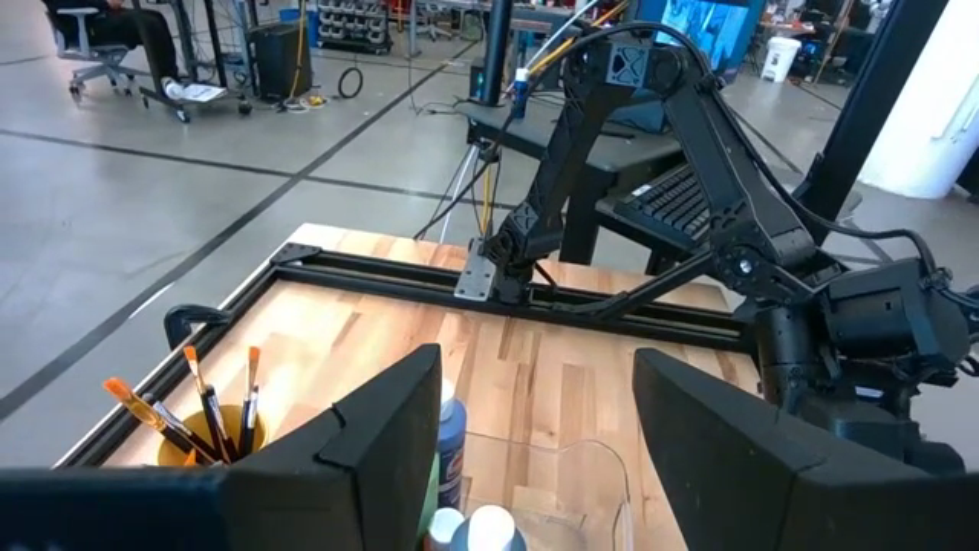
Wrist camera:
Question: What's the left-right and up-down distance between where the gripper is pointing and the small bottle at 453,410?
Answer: 1.7 inches to the left; 6.9 inches down

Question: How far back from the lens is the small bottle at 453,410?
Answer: around 15.4 inches

